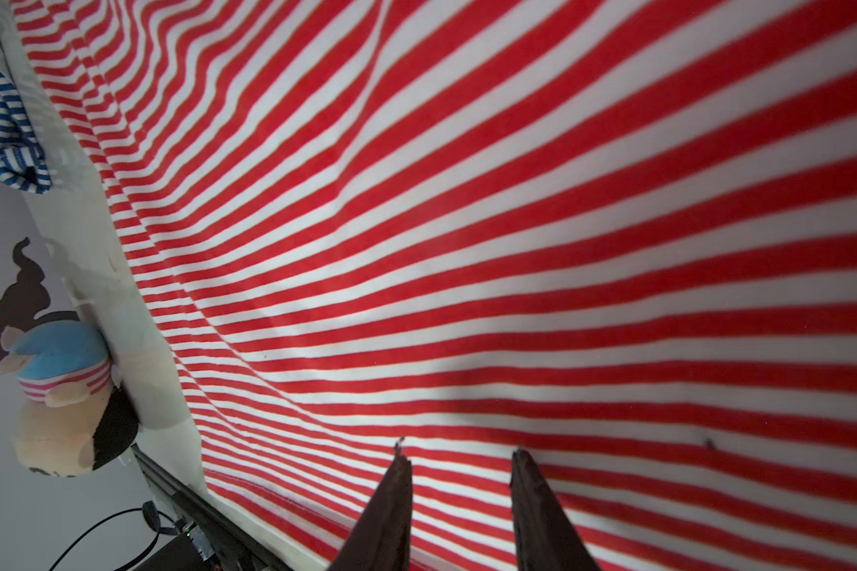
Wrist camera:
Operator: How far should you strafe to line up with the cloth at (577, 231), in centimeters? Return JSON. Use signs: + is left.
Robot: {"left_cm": -2.6}
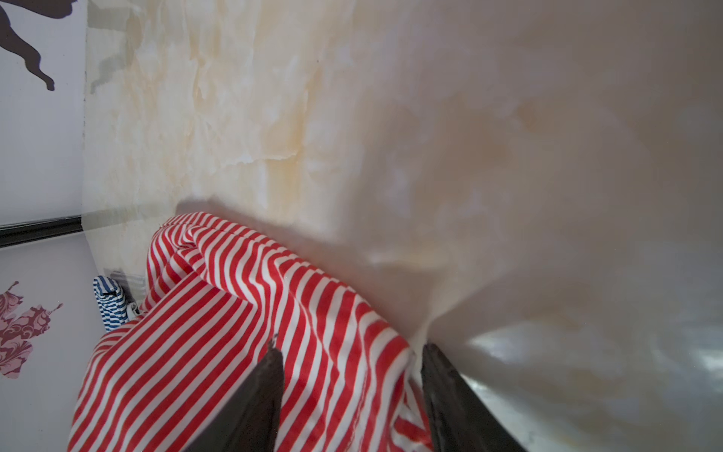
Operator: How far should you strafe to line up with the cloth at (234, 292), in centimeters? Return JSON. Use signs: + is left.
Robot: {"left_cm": 7.0}
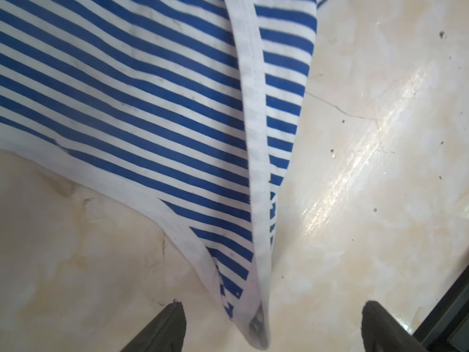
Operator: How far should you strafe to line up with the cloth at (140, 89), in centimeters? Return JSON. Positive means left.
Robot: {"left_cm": 6.9}
